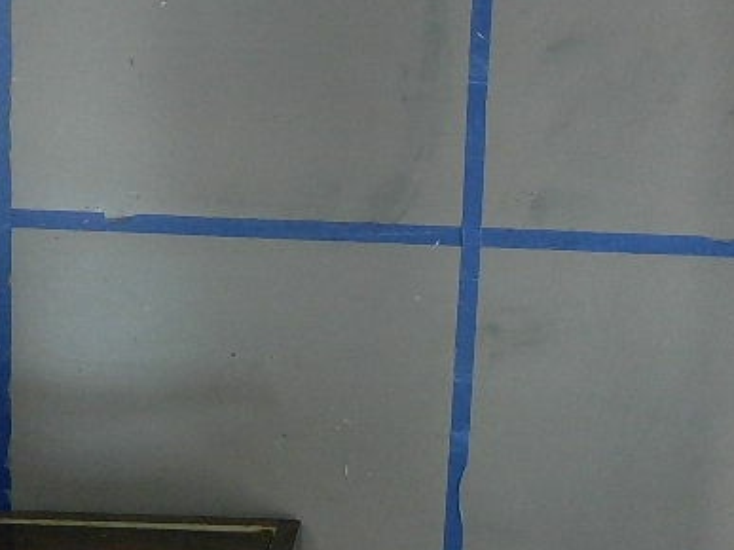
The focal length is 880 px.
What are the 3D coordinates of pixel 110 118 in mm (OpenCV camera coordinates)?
(-130, -80, 445)

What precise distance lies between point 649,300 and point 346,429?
16.7 centimetres

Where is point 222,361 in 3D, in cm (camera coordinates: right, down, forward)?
(-7.5, 4.5, 45.7)

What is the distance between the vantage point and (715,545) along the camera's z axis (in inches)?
17.98

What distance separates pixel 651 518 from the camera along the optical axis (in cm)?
45.7

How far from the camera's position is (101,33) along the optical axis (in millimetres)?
440

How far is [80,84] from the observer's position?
0.443m

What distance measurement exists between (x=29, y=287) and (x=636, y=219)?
1.025ft

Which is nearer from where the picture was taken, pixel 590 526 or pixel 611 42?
pixel 611 42

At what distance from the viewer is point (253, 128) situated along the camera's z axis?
442 mm

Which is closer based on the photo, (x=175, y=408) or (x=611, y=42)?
(x=611, y=42)

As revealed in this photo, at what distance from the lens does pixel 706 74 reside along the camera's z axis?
43.0cm

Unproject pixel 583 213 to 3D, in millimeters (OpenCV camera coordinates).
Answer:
(107, -31, 440)

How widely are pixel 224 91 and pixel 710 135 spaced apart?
240mm

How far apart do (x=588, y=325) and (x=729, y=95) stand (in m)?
0.130

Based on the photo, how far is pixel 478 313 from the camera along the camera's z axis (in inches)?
17.65

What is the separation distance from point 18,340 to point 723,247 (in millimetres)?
364

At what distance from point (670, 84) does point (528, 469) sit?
0.674 feet

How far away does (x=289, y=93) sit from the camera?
17.30 inches

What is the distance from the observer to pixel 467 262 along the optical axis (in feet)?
1.462
